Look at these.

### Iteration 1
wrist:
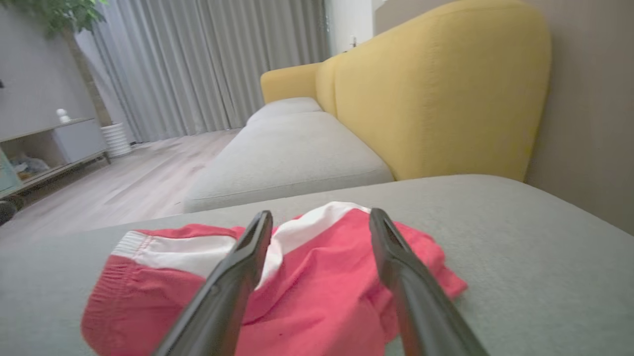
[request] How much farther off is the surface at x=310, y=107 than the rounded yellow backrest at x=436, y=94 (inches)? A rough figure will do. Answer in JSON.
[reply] {"value_in": 53}
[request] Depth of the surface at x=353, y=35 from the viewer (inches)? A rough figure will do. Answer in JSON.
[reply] {"value_in": 80}
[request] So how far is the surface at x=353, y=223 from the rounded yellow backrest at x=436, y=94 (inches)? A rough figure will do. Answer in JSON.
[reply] {"value_in": 16}
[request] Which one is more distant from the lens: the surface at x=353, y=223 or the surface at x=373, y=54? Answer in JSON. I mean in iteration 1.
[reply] {"value": "surface at x=373, y=54"}
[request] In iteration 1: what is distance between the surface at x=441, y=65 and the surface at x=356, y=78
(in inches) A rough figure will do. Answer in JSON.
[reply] {"value_in": 22}

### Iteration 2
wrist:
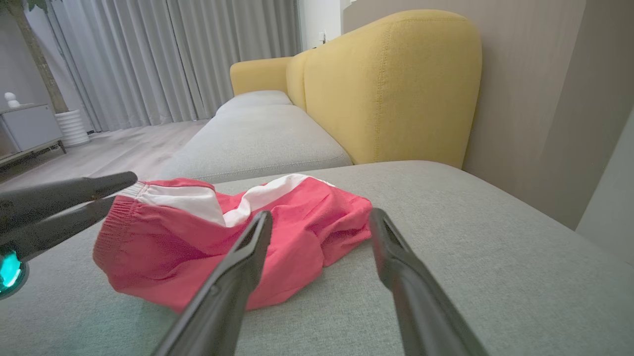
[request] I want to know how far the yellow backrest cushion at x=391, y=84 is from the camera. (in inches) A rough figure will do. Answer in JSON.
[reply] {"value_in": 23}
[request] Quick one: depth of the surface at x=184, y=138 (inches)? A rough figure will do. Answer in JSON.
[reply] {"value_in": 99}
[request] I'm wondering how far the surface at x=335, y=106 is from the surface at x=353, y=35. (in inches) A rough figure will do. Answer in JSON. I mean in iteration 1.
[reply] {"value_in": 36}
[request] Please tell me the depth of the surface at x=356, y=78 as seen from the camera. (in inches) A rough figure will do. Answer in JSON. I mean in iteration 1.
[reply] {"value_in": 39}
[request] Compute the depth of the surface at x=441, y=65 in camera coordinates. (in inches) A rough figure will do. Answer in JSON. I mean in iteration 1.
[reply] {"value_in": 19}
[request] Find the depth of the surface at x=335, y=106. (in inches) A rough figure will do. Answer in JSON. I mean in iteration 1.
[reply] {"value_in": 62}
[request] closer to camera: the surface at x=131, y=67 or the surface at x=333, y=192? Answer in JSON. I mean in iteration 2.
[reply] {"value": "surface at x=333, y=192"}
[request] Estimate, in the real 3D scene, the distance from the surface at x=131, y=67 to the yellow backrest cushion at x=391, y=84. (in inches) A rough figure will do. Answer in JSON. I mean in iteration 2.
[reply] {"value_in": 147}
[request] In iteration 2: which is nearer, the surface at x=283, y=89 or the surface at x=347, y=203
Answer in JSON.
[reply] {"value": "surface at x=347, y=203"}
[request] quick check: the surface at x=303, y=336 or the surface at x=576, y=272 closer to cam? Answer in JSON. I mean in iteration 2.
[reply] {"value": "surface at x=303, y=336"}
